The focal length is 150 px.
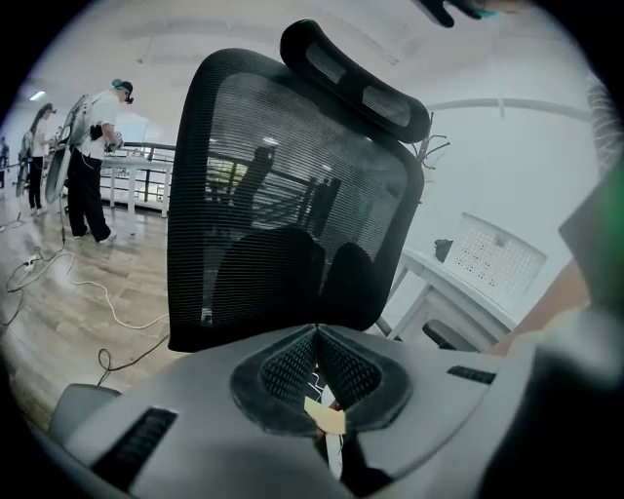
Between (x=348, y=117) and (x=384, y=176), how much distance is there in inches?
6.05

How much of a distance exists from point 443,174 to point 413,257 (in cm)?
96.3

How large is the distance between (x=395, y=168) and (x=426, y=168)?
3.840 ft

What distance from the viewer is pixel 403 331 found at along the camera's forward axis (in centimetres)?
106.6

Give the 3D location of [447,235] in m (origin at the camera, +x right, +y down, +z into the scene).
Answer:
(0.949, -0.109, 0.851)

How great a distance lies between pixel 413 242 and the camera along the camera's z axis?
1088 mm

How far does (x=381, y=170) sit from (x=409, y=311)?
1166mm

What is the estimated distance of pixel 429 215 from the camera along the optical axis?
98.5 cm

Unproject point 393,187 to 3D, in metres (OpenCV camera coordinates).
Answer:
(0.194, -0.156, 0.324)

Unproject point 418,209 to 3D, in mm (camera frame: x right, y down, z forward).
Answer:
(875, -351, 1074)

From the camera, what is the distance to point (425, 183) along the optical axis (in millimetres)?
1024

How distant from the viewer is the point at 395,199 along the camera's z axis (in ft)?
1.100

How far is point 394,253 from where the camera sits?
0.356 m

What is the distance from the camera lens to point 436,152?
0.923m

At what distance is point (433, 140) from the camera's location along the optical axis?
93.4 centimetres

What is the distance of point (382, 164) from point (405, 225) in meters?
0.167

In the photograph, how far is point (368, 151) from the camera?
0.901 ft
